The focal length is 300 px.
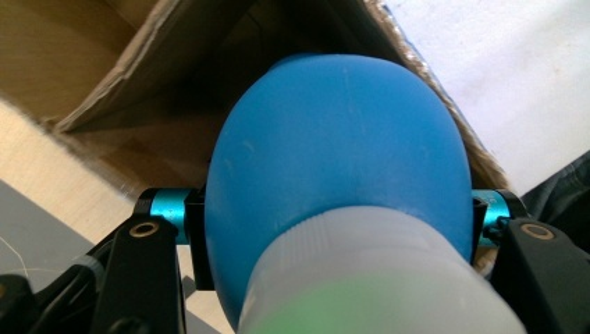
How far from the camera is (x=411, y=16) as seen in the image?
23.5 centimetres

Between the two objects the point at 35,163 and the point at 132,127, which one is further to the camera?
the point at 35,163

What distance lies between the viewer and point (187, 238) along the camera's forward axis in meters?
0.09

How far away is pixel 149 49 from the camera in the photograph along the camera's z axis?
0.292 ft

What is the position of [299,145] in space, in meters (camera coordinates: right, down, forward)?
(0.001, -0.006, 0.079)

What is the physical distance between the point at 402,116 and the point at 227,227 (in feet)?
0.18

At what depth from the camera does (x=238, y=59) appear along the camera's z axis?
240 mm

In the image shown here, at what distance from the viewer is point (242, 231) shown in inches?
3.13

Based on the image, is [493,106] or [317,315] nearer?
[317,315]

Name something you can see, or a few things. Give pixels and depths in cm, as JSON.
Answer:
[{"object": "blue bottle", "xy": [333, 152], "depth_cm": 7.8}]

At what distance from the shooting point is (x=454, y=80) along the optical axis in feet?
0.84

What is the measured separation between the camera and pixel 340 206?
76mm

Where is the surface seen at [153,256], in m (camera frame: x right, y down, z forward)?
(-0.034, 0.021, 0.072)

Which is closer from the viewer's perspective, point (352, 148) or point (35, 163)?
point (352, 148)

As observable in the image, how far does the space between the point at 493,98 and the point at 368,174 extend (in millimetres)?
249

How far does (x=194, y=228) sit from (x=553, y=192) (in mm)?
488

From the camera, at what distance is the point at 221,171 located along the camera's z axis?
0.276 feet

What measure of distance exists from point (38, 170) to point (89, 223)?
66 mm
